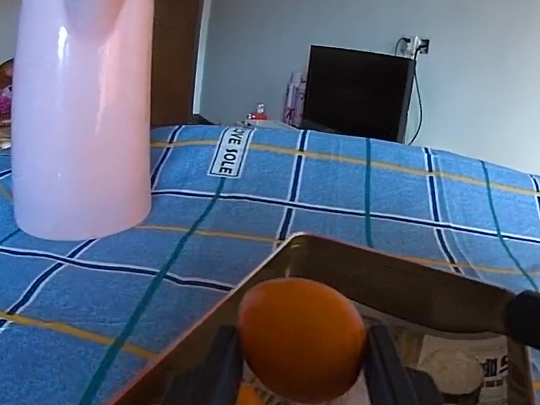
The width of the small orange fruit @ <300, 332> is 1.4 inches.
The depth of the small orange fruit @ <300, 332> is 4.2 inches.
